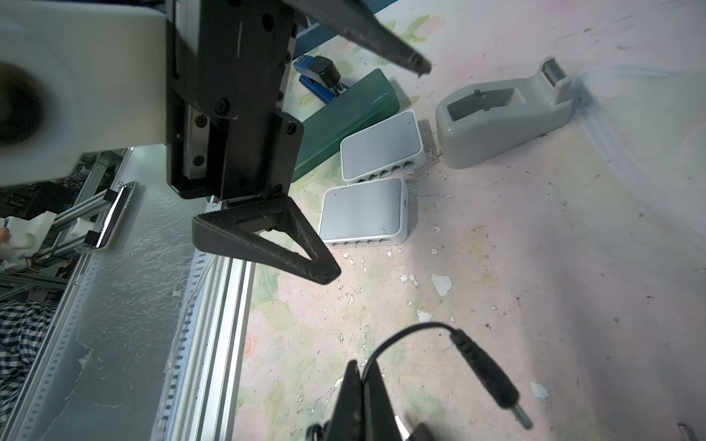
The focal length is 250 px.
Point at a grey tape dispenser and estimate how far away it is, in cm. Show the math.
Position in the image: (500, 118)
Edge pixels: (491, 81), (518, 145)
Span in the image = √((518 − 491)² + (145 − 81)²) = 69 px
Physical span ≈ 6.6 cm
Distance from the camera = focal length × physical span ÷ span in the image = 250 × 6.6 ÷ 69 = 23.9 cm
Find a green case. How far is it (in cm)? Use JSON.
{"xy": [351, 110], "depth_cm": 34.7}
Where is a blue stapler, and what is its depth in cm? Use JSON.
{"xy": [319, 76], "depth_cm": 36.5}
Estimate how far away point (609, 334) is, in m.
0.180
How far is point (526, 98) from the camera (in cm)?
23.9
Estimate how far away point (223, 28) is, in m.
0.097
